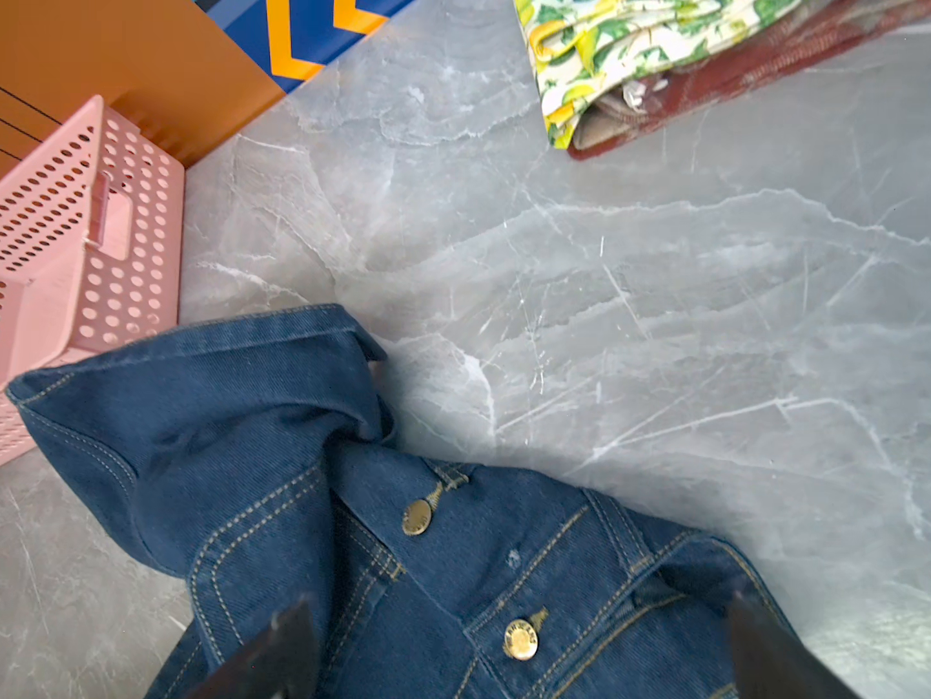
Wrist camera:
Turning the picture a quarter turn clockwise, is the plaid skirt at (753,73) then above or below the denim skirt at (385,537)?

below

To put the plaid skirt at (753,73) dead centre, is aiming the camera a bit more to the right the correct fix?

yes

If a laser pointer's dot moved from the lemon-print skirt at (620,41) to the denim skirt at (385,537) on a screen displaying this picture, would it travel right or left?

left

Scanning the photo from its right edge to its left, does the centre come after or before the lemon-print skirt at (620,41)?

after

